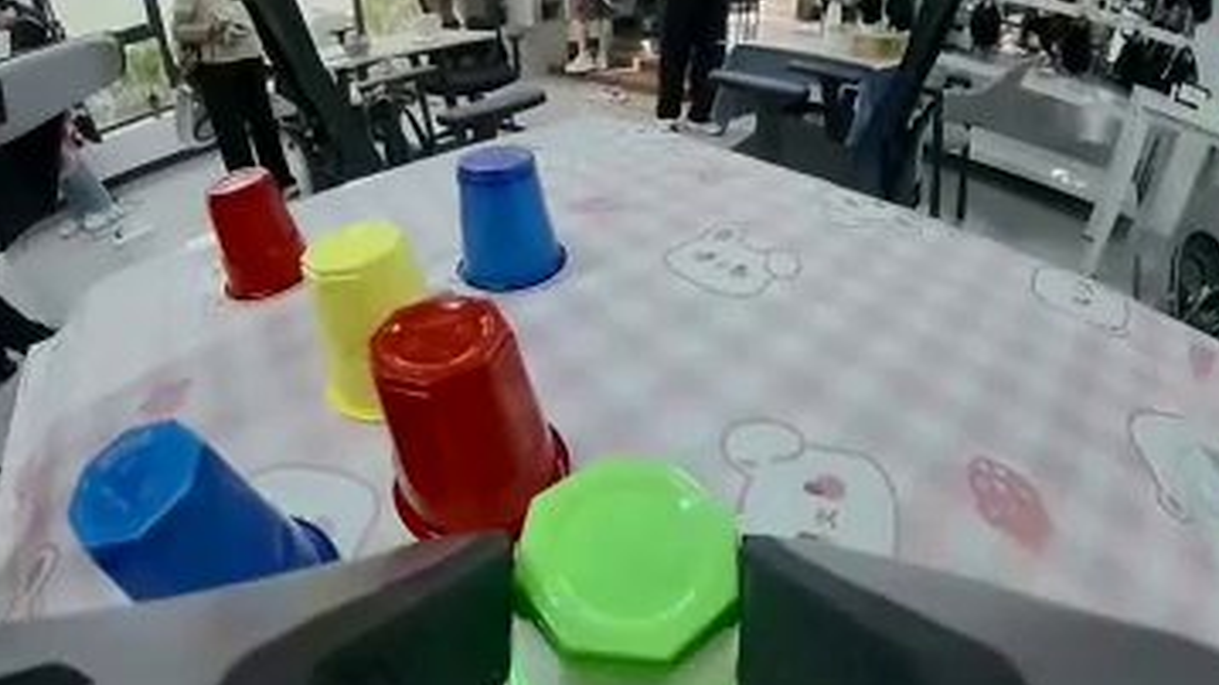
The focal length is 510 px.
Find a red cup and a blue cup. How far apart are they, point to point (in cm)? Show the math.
Red cup: pixel (481, 448), depth ≈ 16.0 cm
Blue cup: pixel (512, 247), depth ≈ 30.6 cm
Gap across the image ≈ 7.9 cm
Depth gap = 30.6 − 16.0 = 14.6 cm
Total distance = √(gap across the image² + depth gap²) = √(7.9² + 14.6²) = 16.6 cm
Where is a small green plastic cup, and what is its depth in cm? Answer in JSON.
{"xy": [624, 666], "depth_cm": 7.7}
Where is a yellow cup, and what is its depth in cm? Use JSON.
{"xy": [359, 270], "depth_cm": 20.1}
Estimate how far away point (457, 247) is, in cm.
36.7
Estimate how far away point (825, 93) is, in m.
1.550
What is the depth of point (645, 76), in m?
4.191
